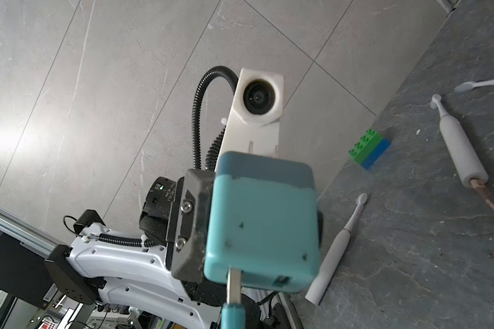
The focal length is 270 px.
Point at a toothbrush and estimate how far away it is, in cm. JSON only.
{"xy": [340, 239], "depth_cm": 47.9}
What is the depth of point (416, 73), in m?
0.57
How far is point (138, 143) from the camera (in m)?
0.67
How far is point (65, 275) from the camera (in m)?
0.39
